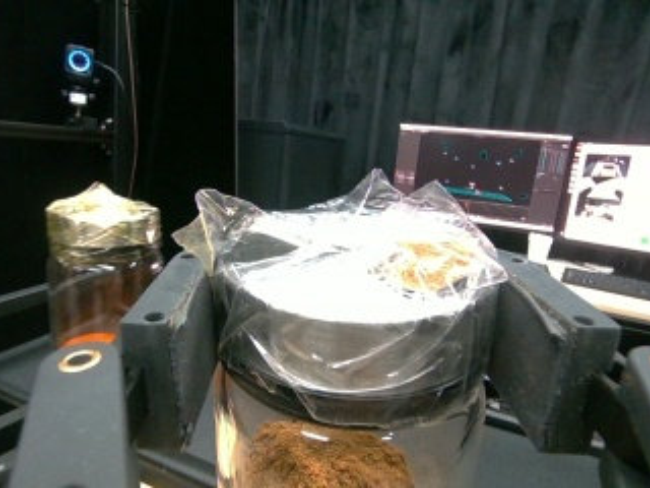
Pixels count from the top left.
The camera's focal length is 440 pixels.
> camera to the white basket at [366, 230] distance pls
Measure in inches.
I can't tell, because I don't see any white basket.
